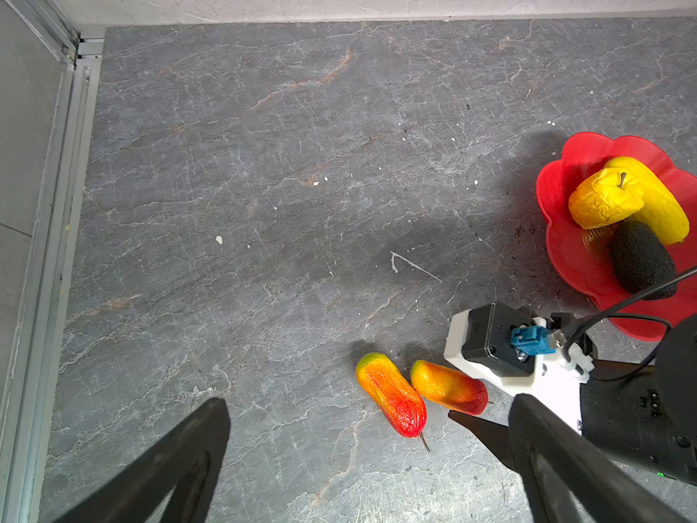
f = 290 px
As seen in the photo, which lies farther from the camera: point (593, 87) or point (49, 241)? point (593, 87)
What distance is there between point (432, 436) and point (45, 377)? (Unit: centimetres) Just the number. 38.9
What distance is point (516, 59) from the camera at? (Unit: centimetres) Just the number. 45.9
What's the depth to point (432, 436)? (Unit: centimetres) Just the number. 29.9
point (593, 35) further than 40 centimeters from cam yes
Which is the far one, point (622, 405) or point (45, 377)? point (45, 377)
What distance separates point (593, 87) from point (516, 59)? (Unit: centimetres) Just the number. 13.4
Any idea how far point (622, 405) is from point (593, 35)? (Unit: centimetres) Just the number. 62.4
